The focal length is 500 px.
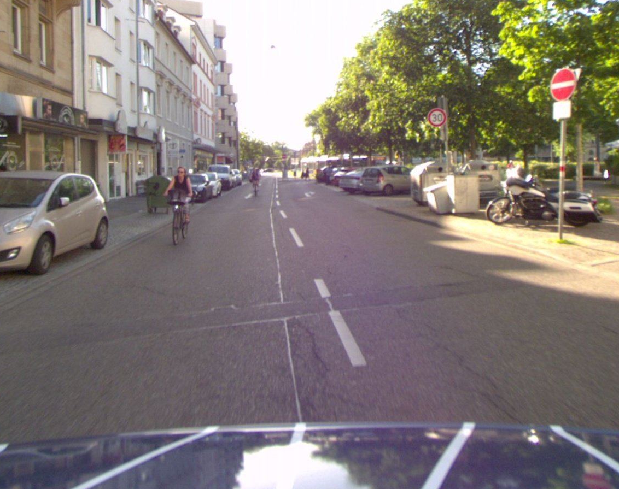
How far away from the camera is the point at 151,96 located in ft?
96.8

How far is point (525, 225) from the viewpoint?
1162cm

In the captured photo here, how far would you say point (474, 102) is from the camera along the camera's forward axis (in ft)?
63.8

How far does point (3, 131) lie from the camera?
489 inches

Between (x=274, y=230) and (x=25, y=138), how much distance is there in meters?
7.28

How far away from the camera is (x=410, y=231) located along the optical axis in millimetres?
12025

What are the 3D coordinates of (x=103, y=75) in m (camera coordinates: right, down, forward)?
(-9.15, -7.43, 20.94)

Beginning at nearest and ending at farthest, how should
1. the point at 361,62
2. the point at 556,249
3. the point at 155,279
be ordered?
the point at 155,279
the point at 556,249
the point at 361,62

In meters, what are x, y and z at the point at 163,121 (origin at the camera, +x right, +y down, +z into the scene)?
(-10.26, -8.55, 33.48)

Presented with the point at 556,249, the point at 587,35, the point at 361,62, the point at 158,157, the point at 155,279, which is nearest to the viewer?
the point at 155,279

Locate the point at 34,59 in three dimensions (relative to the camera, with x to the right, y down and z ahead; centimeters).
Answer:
(-913, -611, 1558)

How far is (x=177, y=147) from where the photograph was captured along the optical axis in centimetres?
3536

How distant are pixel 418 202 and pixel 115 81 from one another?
50.7ft

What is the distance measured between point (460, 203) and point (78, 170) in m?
14.5

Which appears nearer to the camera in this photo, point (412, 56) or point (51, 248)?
point (51, 248)

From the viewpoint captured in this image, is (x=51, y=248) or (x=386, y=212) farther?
(x=386, y=212)

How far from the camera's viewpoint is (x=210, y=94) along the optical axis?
189 ft

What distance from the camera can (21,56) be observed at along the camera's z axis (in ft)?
49.4

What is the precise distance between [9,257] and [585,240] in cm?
1008

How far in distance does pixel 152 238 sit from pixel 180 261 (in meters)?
3.86

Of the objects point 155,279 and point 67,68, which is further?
point 67,68

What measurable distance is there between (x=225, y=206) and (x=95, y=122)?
655 centimetres

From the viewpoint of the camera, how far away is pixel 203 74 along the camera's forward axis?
51.6 m
